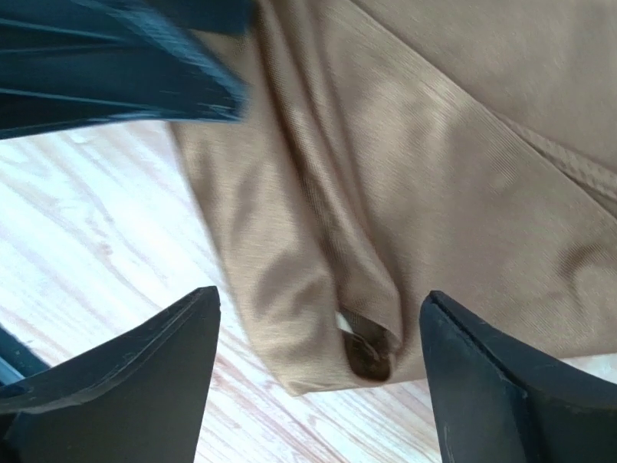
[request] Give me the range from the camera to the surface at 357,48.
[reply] approximately 17.3 cm
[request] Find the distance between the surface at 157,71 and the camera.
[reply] approximately 13.0 cm
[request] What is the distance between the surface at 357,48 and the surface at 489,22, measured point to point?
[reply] approximately 4.4 cm
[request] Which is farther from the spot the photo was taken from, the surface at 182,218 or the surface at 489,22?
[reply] the surface at 182,218
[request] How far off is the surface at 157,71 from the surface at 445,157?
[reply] approximately 9.9 cm
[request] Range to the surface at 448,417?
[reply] approximately 11.3 cm
